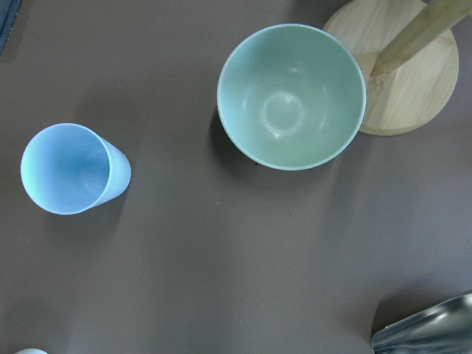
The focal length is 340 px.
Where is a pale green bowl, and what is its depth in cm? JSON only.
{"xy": [290, 96], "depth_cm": 35.9}
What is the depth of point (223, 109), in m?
0.31
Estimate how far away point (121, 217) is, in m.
0.36
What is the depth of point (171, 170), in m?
0.36
